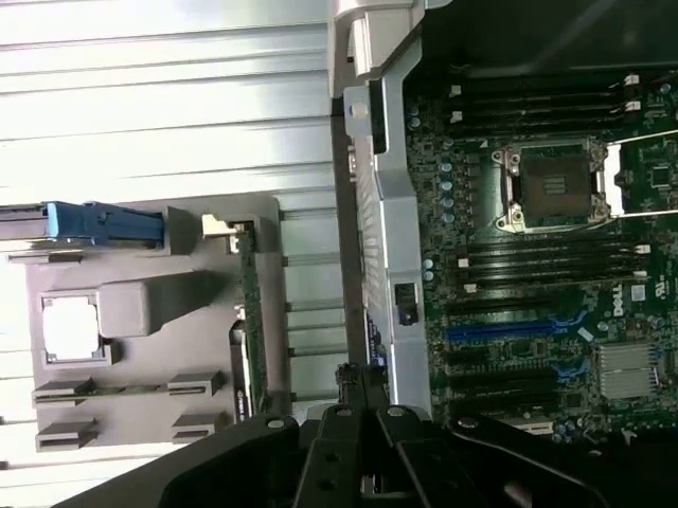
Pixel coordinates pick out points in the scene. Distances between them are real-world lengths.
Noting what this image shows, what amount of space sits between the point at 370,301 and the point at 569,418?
0.703ft

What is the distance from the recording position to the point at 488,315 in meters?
0.345

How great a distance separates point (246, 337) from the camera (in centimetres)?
28.1

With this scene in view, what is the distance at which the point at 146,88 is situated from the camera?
14.03 inches

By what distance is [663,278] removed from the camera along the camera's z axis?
34.8 cm

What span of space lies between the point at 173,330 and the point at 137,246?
9.3 centimetres

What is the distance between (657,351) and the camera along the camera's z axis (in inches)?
13.74

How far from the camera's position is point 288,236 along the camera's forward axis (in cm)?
36.0

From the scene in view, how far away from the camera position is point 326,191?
358mm

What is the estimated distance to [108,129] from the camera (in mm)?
357

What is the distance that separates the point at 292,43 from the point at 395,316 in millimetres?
273

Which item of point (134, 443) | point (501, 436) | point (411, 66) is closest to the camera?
point (501, 436)

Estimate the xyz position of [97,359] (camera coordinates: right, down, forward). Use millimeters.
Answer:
(-199, 83, 343)

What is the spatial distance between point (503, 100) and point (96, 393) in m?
0.411

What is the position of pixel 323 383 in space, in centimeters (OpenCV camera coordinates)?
(-1.2, 10.8, 36.3)

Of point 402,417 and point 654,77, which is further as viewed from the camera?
point 654,77

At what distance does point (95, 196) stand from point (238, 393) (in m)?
0.218

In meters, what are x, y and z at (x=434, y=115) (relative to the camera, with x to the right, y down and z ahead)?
(0.079, -0.117, 0.339)

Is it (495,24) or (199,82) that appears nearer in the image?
(495,24)

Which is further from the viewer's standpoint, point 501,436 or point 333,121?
point 333,121

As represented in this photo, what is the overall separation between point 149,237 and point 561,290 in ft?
1.076

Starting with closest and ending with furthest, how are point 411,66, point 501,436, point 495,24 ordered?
point 501,436 < point 411,66 < point 495,24

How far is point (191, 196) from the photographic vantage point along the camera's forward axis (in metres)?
0.358
